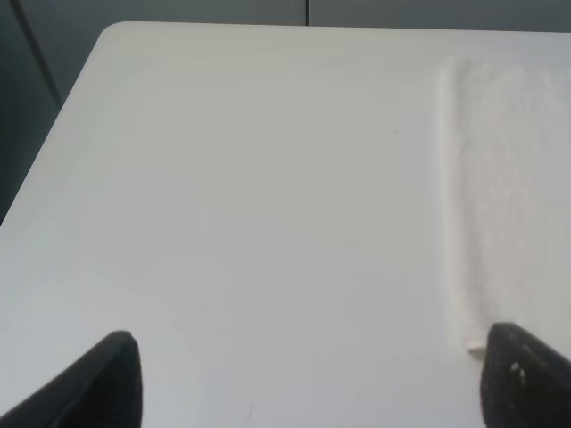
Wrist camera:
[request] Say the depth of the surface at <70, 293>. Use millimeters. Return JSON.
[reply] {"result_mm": 403}
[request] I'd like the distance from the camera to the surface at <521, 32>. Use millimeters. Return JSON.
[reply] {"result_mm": 654}
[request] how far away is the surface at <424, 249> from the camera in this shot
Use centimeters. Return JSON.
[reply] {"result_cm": 43}
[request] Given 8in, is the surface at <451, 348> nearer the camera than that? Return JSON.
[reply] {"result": false}
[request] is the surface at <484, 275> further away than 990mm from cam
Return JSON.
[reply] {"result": false}
